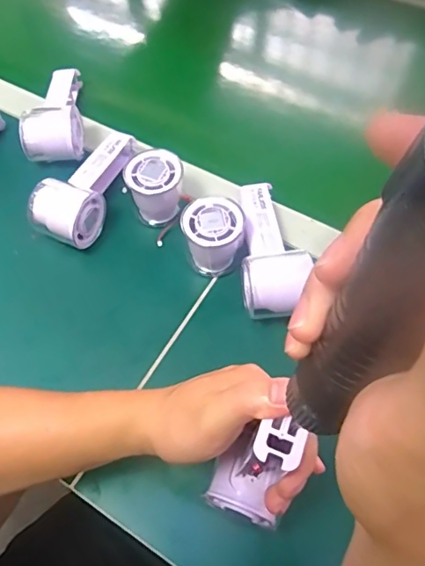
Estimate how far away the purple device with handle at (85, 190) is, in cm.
55.0
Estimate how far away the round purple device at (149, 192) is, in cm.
53.2
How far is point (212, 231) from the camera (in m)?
0.47
